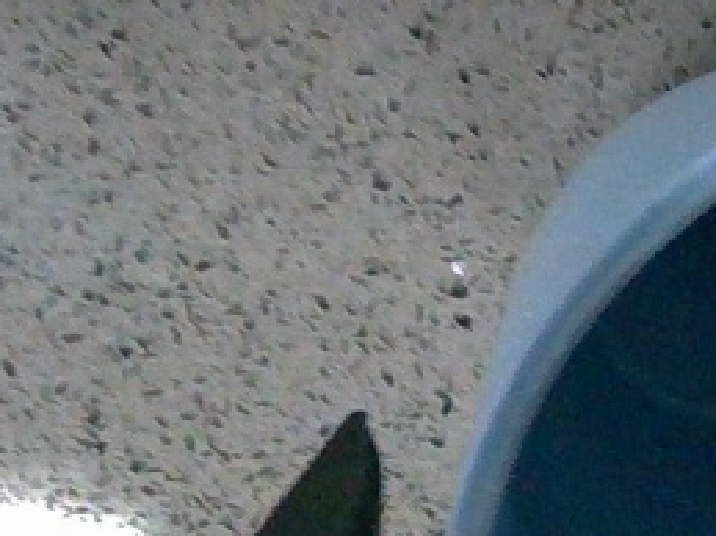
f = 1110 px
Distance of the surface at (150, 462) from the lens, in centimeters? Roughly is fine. about 19 centimeters
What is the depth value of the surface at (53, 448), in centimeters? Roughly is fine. about 19 centimeters
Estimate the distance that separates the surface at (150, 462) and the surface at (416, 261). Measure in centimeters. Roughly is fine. about 6 centimeters
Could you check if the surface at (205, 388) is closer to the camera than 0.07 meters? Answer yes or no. no
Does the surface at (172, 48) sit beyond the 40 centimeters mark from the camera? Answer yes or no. no
